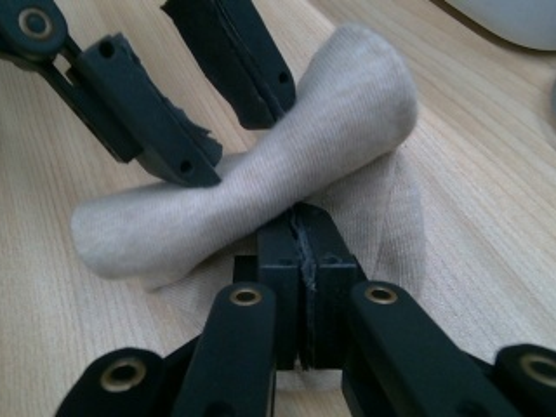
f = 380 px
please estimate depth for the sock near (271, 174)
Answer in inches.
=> 3.2 in.
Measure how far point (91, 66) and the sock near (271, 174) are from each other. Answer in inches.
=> 1.6 in.
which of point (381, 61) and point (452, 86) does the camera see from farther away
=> Point (452, 86).
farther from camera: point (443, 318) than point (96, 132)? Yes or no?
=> Yes.
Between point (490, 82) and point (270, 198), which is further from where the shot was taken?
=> Point (490, 82).
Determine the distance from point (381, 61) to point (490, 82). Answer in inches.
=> 4.0 in.
